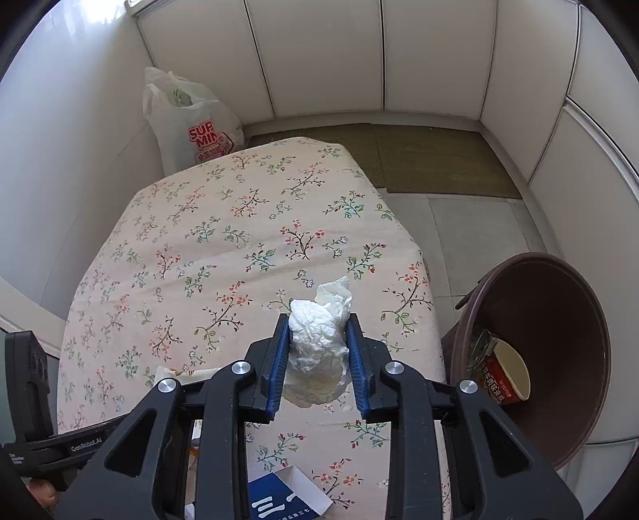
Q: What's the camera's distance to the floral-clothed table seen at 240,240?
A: 0.301m
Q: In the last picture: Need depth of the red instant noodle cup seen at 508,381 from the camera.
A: 0.279m
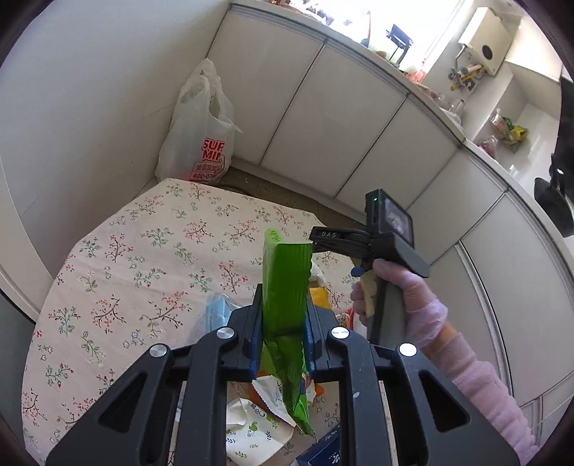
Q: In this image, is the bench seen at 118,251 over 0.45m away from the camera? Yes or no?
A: No
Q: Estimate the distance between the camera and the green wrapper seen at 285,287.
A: 0.083m
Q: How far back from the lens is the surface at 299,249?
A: 0.080m
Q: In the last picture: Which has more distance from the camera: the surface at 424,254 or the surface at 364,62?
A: The surface at 424,254
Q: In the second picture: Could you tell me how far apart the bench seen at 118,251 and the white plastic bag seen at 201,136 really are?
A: 0.530m
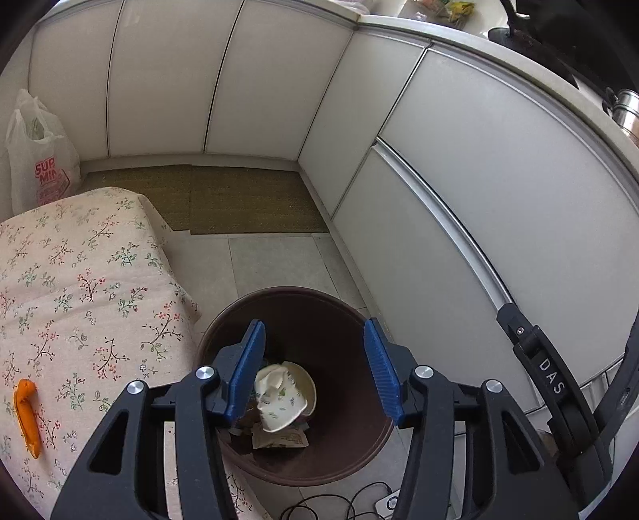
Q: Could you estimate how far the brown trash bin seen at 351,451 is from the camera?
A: 0.259m
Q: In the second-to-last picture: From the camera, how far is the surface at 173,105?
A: 0.605m
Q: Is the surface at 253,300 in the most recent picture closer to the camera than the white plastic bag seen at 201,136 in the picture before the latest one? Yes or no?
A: Yes
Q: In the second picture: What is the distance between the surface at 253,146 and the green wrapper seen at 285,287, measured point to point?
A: 0.933m
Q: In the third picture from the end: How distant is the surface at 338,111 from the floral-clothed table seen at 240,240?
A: 0.729m
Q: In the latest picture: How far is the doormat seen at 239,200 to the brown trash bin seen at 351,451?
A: 0.821m
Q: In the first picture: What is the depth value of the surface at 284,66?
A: 0.618m
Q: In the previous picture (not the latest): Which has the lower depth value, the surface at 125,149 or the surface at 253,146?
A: The surface at 125,149
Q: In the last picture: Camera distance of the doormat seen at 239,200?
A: 0.841m
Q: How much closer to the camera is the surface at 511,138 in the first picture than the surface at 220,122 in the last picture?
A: 0.200m
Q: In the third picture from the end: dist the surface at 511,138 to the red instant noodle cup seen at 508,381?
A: 0.717m
